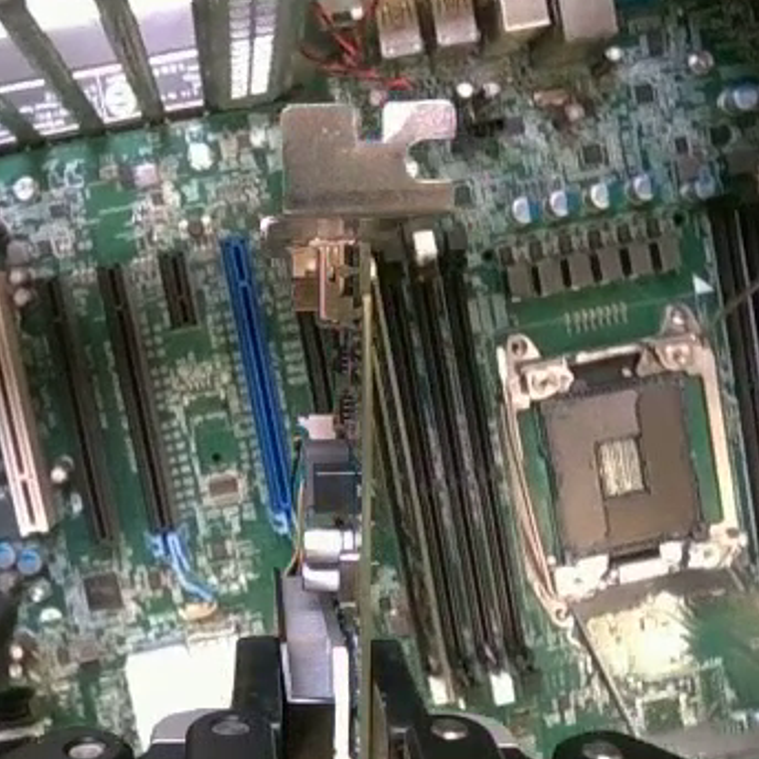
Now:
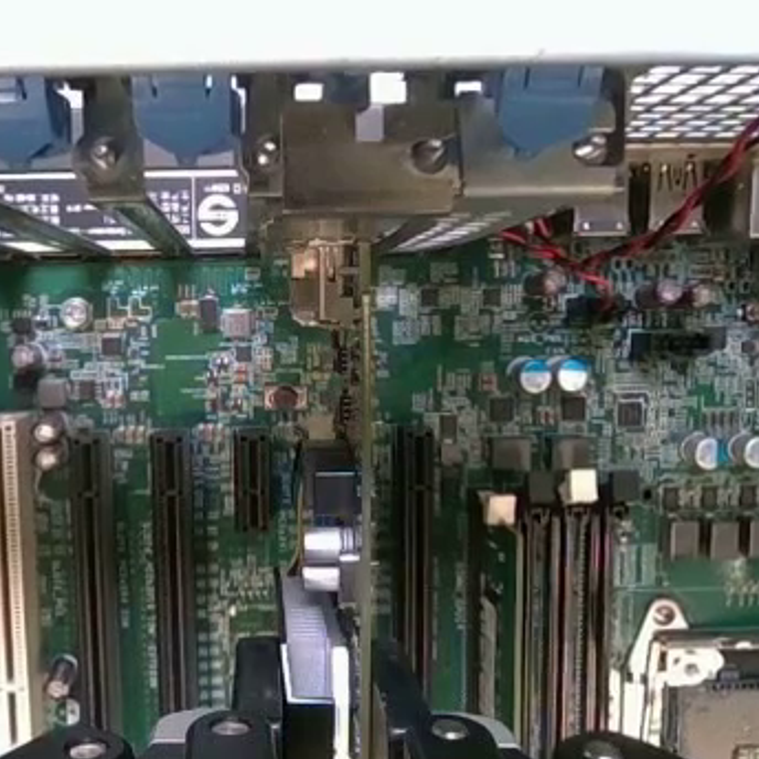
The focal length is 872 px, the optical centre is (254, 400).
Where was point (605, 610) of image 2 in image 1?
[471, 351]
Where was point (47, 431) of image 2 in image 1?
[18, 276]
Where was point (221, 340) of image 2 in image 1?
[139, 192]
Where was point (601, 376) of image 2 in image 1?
[433, 170]
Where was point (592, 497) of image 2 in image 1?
[433, 250]
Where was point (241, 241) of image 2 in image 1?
[141, 114]
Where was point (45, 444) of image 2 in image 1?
[18, 286]
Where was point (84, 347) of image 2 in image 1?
[37, 215]
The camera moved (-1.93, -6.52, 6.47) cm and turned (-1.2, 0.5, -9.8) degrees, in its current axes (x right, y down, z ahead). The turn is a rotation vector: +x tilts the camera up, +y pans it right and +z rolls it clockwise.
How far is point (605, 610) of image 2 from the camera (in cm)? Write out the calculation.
Match in image 1: (471, 351)
Lens distortion: small
Without the rotation = (471, 351) rotated by (1.2, -0.5, 9.8) degrees = (470, 370)
Parallax in y = 370 − 610 = -240 px
Pixels from centre = 370 − 400 = -30 px
Depth = (focal length × move down − pixels from centre × move ahead) ÷ parallax = (872 × (-6.52) − (-30) × 6.47) ÷ (-240) = (-5685.44 − (-194.1)) ÷ (-240) = -5491.34 ÷ (-240) = 22.9 cm
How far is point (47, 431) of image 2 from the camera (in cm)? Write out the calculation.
Match in image 1: (18, 276)
Lens distortion: small
Without the rotation = (18, 276) rotated by (1.2, -0.5, 9.8) degrees = (35, 218)
Parallax in y = 218 − 431 = -213 px
Pixels from centre = 218 − 400 = -182 px
Depth = (focal length × move down − pixels from centre × move ahead) ÷ parallax = (872 × (-6.52) − (-182) × 6.47) ÷ (-213) = (-5685.44 − (-1177.54)) ÷ (-213) = -4507.9 ÷ (-213) = 21.2 cm
